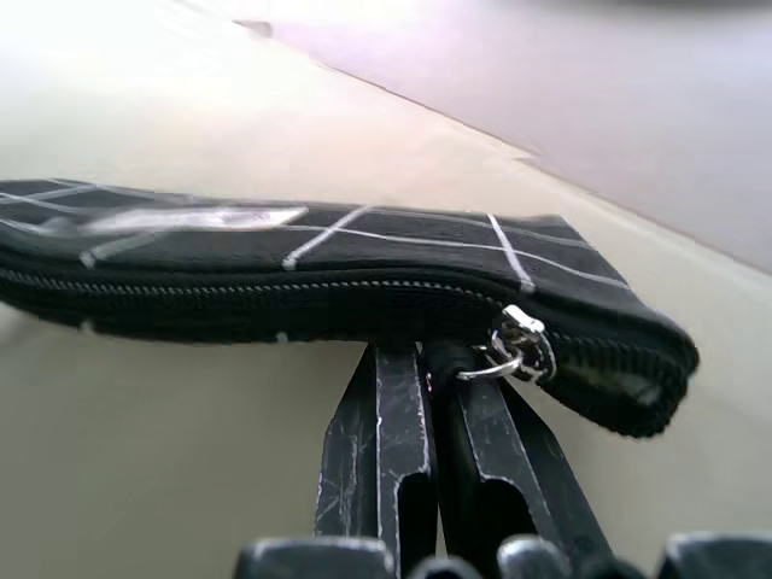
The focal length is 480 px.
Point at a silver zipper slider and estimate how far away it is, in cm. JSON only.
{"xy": [519, 341], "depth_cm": 7.4}
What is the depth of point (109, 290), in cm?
8.3
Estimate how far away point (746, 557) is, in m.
0.05
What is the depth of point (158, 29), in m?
0.29
